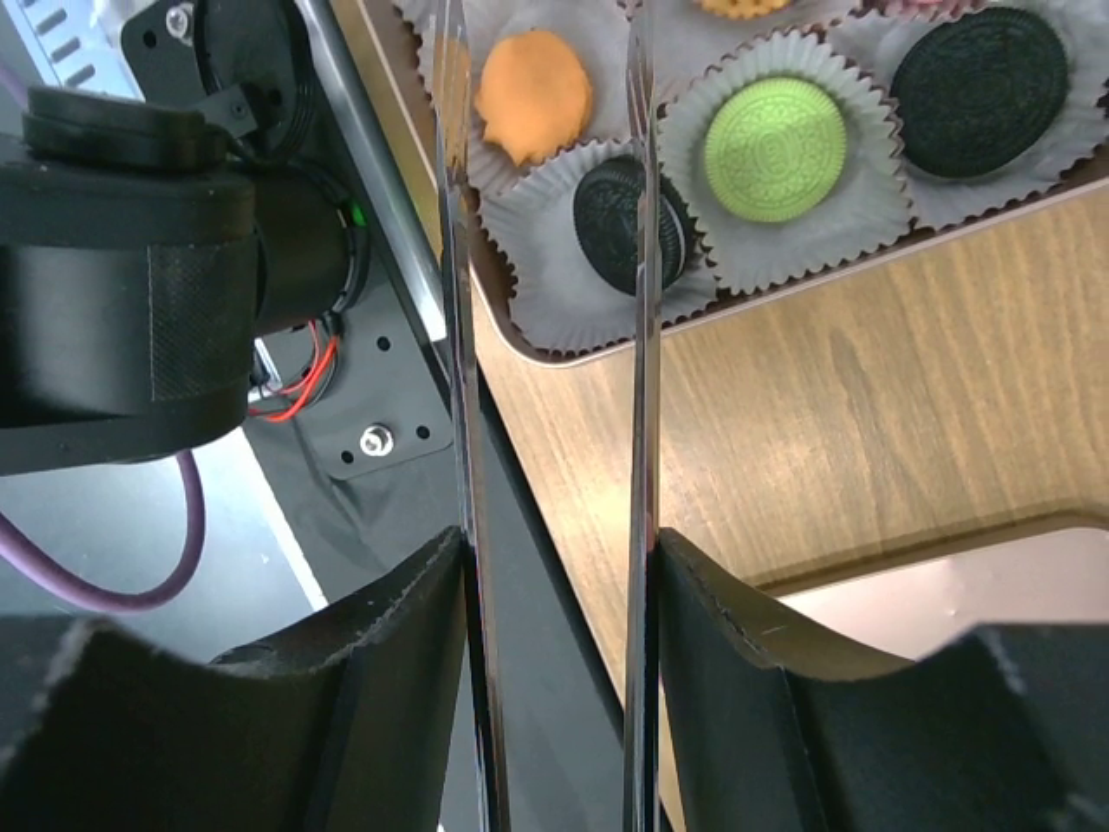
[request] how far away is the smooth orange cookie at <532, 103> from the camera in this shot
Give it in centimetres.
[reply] The smooth orange cookie at <532, 103> sits about 22.3 cm away.
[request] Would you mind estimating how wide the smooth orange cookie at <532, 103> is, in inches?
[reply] roughly 1.4 in
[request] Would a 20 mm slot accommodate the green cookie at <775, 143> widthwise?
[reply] Nope
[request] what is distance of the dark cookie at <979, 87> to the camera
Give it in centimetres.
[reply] Somewhere near 19.2 cm.
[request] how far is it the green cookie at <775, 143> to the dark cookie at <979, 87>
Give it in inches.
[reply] I get 2.2 in.
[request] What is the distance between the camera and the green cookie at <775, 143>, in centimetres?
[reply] I'd estimate 21.4 cm.
